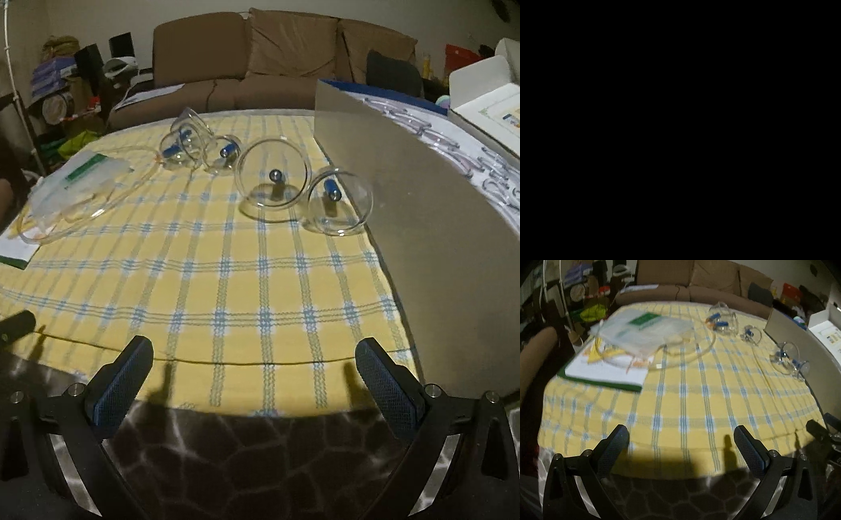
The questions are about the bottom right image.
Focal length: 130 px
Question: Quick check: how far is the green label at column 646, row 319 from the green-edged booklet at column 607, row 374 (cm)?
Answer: about 19.5 cm

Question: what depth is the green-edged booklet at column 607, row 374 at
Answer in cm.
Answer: about 17.2 cm

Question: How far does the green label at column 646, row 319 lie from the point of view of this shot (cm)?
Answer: about 28.4 cm

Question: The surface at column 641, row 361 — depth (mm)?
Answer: about 191 mm

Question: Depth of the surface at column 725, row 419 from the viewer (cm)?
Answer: about 14.2 cm

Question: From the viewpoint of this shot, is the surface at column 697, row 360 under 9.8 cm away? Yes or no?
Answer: no

